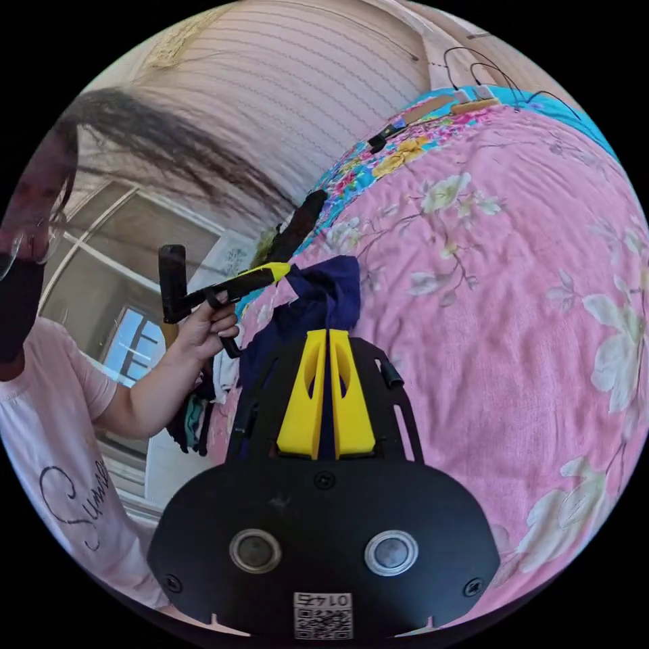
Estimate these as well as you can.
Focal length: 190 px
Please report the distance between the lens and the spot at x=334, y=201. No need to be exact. 68 centimetres.
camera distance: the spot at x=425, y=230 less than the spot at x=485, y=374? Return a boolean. False
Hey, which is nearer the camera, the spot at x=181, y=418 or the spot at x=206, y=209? The spot at x=181, y=418.
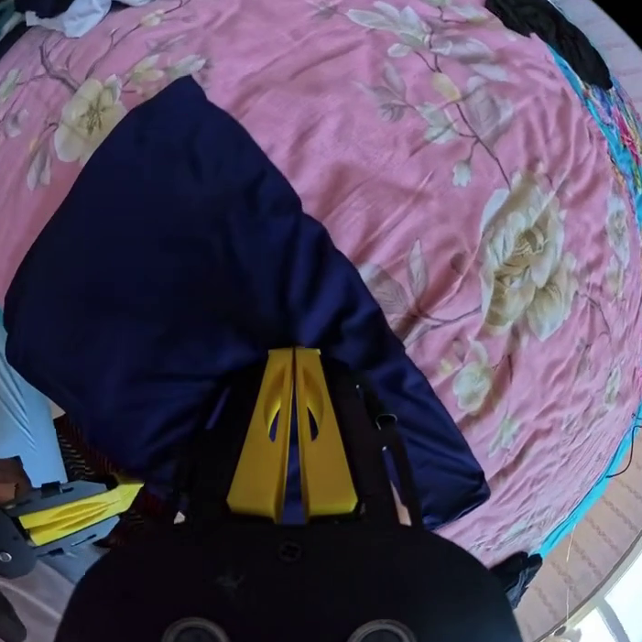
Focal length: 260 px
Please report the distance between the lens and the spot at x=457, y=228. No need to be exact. 19 centimetres.
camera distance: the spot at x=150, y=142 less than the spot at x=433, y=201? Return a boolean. True
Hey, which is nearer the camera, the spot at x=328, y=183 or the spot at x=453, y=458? The spot at x=328, y=183.
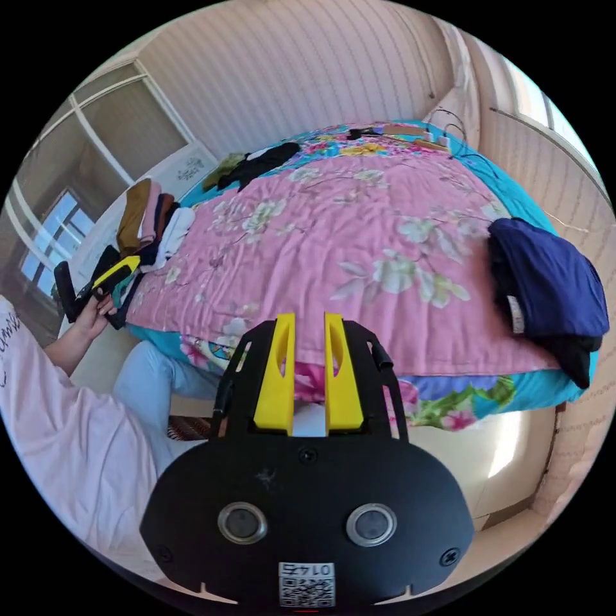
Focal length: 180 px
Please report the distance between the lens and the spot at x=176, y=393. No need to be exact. 54 centimetres.
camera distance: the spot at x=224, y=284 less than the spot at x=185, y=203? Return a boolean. True
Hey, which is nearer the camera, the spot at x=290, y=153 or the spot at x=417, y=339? The spot at x=417, y=339.
